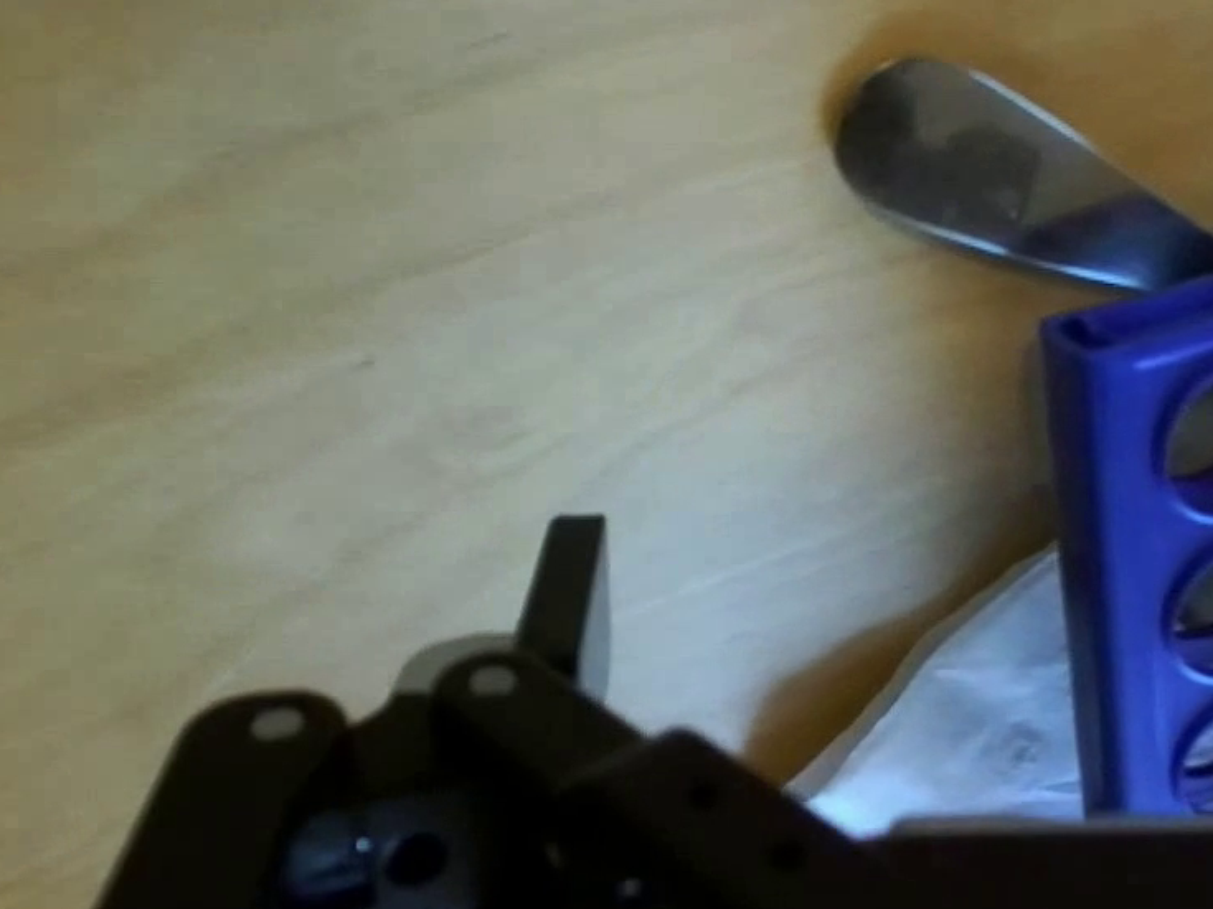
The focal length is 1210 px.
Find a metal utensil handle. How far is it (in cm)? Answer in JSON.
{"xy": [1002, 170], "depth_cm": 19.1}
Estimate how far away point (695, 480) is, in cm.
21.7
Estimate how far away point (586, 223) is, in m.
0.188
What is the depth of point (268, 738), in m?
0.103
